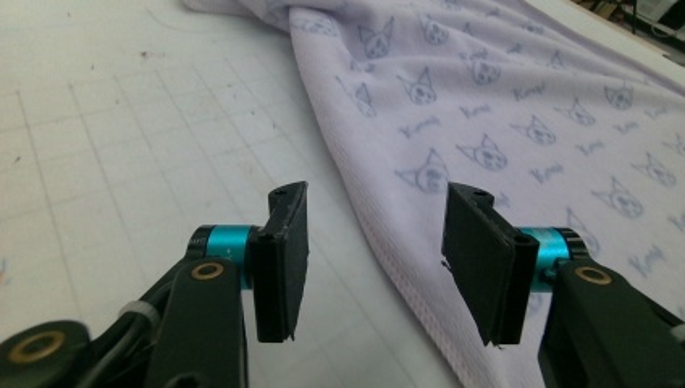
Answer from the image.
The depth of the point at 283,31 exceeds that of the point at 474,243 by 0.160 m.
In this image, the depth of the point at 83,217 is roughly 0.128 m.
From the lens, the point at 391,228 is about 0.149 m away.
Of the point at 485,206 and the point at 306,21, the shallower in depth is the point at 485,206.
The camera sees the point at 147,165 at a depth of 0.149 m.
